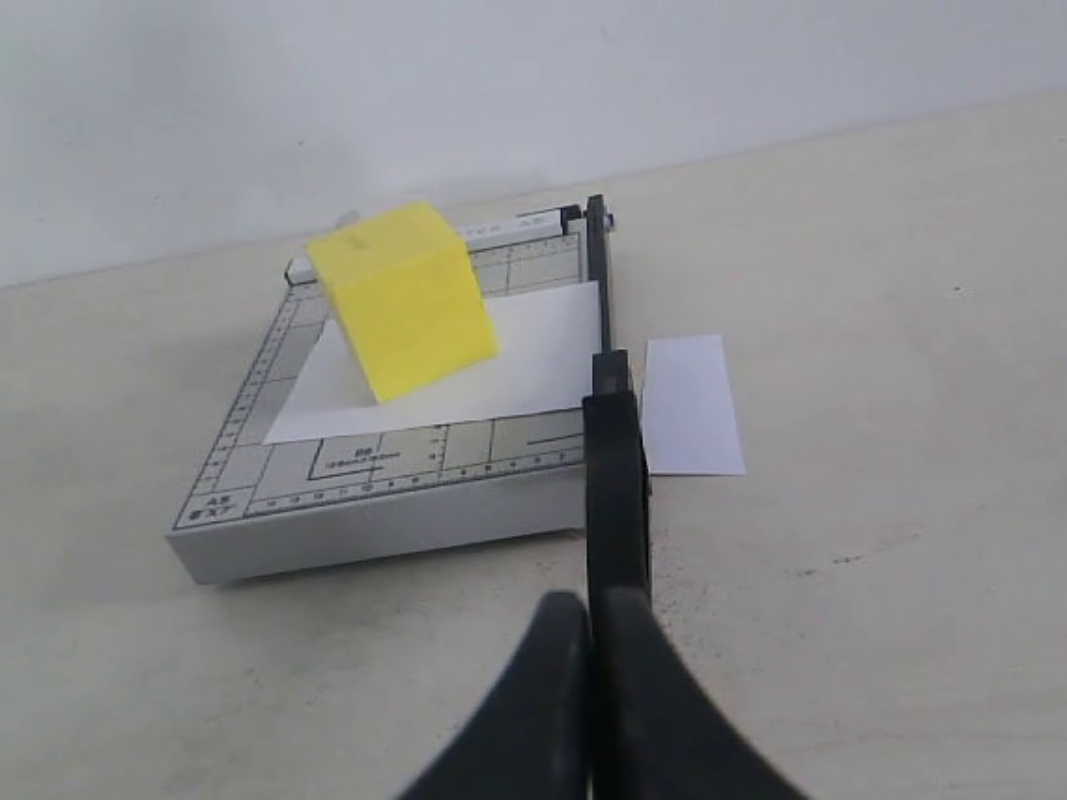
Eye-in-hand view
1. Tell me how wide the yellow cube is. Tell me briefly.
Probably around 6.1 centimetres.
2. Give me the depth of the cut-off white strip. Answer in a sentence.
The depth is 43.2 centimetres.
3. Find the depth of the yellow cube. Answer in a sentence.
It's about 39.5 centimetres away.
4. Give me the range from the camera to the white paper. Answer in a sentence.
The depth is 42.2 centimetres.
